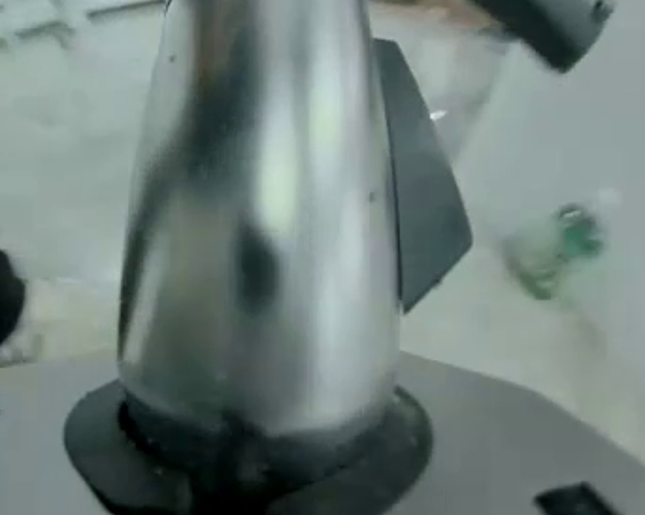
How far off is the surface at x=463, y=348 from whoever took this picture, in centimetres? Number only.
41.8
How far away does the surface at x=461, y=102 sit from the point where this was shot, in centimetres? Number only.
95.5
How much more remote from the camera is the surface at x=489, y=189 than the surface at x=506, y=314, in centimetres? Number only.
9.4
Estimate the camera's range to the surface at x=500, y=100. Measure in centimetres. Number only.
45.9
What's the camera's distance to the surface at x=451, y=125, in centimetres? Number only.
81.8
